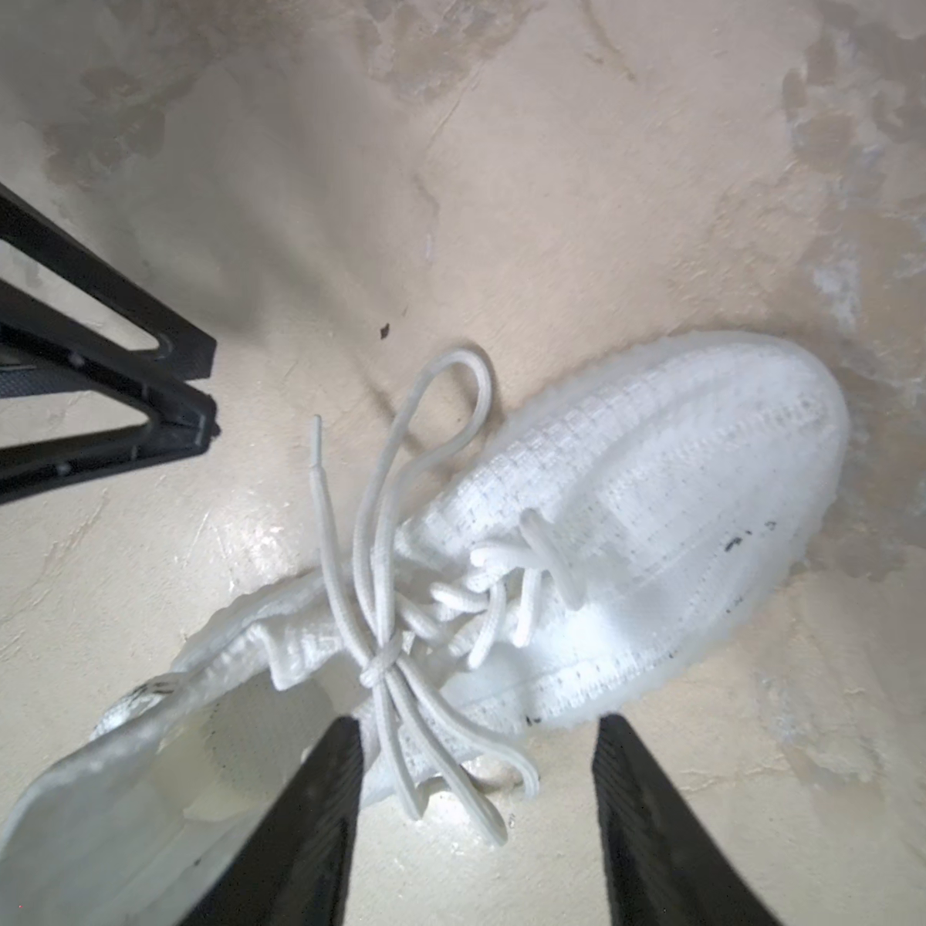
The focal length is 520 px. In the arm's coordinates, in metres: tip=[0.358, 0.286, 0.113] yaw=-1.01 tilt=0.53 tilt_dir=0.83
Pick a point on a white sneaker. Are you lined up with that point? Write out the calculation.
White sneaker: at (627, 530)
Where the gripper would land: (502, 654)
Offset right in the image ~ 0.035 m
Offset up in the image ~ 0.032 m
Image right, in the arm's axes = (cos(yaw), sin(yaw)) = (cos(-1.01), sin(-1.01)) = (0.532, -0.847)
Image up, in the arm's axes = (-sin(yaw), cos(yaw)) = (0.847, 0.532)
Move = offset right * image right + offset up * image up = 0.035 * (0.532, -0.847) + 0.032 * (0.847, 0.532) = (0.046, -0.013) m
Target = tip + move = (0.358, 0.286) + (0.046, -0.013) = (0.404, 0.273) m
Length of the move = sqrt(0.046**2 + (-0.013)**2) = 0.048 m
Lined up (within 0.02 m)? 0.048 >= 0.02, so no
